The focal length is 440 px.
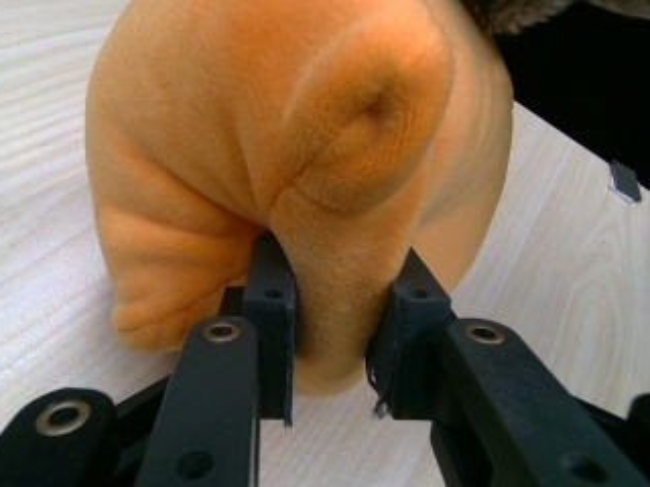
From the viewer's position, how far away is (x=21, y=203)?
15.6 cm

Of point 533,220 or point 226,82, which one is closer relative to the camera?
point 226,82

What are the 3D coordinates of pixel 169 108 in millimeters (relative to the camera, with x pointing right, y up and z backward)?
(-28, 24, -78)

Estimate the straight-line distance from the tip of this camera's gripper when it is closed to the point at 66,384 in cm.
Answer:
8.7

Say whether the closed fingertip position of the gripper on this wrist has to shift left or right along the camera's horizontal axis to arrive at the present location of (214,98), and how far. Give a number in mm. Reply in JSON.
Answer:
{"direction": "left", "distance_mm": 19}

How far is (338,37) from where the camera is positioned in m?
0.062

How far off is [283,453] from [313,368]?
6.2cm

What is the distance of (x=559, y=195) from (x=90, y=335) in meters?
0.306

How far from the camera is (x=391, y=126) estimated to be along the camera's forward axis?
0.217 feet

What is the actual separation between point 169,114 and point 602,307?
26.0cm

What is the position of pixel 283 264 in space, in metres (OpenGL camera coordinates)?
(-0.009, -0.004, -0.088)

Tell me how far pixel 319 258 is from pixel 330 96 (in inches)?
1.16

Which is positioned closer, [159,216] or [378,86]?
[378,86]

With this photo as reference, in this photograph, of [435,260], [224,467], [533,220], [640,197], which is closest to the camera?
[224,467]

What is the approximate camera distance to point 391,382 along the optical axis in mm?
81

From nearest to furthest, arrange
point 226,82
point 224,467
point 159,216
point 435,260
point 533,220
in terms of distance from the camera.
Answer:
1. point 224,467
2. point 226,82
3. point 159,216
4. point 435,260
5. point 533,220

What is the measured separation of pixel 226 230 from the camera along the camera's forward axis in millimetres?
96

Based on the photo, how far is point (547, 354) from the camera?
0.704 feet

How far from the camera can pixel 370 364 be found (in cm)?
9.1

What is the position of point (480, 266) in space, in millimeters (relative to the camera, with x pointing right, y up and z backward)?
(80, -12, -236)

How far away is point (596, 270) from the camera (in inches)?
10.87

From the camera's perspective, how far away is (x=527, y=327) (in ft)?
0.726

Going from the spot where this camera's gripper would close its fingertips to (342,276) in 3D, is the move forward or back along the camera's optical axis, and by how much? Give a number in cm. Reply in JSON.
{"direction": "back", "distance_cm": 3.2}

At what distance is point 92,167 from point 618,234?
0.335 metres

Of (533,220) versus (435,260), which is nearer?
(435,260)

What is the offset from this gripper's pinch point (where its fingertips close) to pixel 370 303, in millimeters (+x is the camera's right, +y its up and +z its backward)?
(9, -4, 28)

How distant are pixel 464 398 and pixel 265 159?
4.8cm
